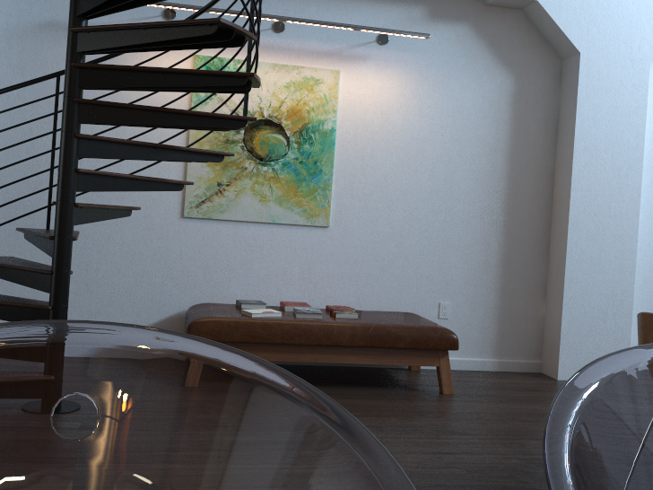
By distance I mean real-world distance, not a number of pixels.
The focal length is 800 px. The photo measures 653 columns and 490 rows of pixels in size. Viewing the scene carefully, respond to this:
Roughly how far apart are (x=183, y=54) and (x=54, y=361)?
5.44m

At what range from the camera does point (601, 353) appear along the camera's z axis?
20.3 ft

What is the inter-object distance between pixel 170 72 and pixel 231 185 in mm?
1793

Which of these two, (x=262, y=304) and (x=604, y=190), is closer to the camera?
(x=262, y=304)

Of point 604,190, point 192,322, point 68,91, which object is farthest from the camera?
point 604,190

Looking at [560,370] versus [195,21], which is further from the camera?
[560,370]

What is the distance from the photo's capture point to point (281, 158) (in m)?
6.00

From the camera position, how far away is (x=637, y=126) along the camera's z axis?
20.2ft

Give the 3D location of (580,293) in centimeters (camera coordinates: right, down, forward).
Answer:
(198, 38, 614)

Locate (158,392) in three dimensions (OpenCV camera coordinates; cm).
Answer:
(-14, 13, 69)

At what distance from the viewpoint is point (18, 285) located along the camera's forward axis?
574 centimetres

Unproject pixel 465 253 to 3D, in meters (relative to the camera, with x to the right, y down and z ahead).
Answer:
(1.11, 0.07, 6.29)

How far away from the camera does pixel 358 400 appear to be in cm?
501

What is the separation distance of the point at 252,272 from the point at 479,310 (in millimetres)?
1830

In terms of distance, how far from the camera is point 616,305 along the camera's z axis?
6.20 metres

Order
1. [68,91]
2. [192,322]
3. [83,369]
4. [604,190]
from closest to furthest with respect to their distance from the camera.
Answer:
[83,369] → [68,91] → [192,322] → [604,190]

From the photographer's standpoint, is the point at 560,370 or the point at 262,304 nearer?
the point at 262,304

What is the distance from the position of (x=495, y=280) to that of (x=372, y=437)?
586cm

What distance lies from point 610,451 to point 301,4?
5.63m

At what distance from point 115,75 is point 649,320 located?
2933 mm

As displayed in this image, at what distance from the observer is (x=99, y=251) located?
5.82 m

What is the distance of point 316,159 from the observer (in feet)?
19.8

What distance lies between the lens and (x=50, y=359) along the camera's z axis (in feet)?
2.27
